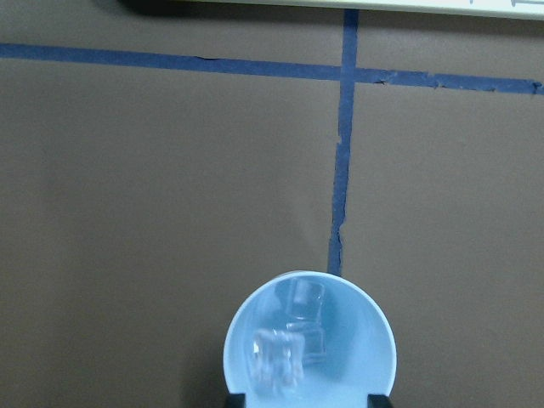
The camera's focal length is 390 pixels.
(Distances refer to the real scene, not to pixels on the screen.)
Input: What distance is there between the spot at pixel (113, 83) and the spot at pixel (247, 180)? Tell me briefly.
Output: The distance is about 11.1 centimetres.
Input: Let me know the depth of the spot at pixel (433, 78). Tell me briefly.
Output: I'd estimate 26.3 centimetres.
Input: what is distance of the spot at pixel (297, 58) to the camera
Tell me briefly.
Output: Its depth is about 26.4 centimetres.
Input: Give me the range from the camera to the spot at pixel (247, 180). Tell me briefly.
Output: It's roughly 26.1 centimetres from the lens.
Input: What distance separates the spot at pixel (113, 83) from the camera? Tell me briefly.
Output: The camera is 26.3 centimetres from the spot at pixel (113, 83).
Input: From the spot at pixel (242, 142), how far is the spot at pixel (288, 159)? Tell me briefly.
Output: 3.3 centimetres or so.
